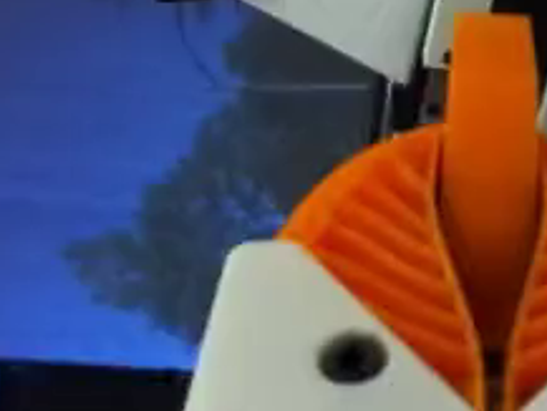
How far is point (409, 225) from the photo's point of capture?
16.1cm

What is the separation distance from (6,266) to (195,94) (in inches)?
23.91

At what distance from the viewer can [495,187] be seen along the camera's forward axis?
0.542 feet

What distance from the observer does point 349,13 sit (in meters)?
0.35

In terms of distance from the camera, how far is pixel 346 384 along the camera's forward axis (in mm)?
129

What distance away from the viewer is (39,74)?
2.47 metres

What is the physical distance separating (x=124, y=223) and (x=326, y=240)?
7.016ft

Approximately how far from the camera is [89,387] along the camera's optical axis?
188.1 centimetres

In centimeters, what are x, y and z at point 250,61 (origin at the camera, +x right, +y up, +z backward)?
(-5.8, 38.8, -251.9)

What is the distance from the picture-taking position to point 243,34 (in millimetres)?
2563

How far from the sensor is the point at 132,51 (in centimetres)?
252.0

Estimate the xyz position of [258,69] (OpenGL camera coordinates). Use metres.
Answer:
(-0.037, 0.365, -2.506)

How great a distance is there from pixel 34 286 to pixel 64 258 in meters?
0.08

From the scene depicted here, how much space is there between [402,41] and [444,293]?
0.21 m

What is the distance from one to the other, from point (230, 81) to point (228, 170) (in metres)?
0.27

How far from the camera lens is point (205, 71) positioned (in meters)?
2.49

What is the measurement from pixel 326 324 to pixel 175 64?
2414 mm

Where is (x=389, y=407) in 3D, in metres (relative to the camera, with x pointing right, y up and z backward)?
(0.015, -0.026, -0.124)
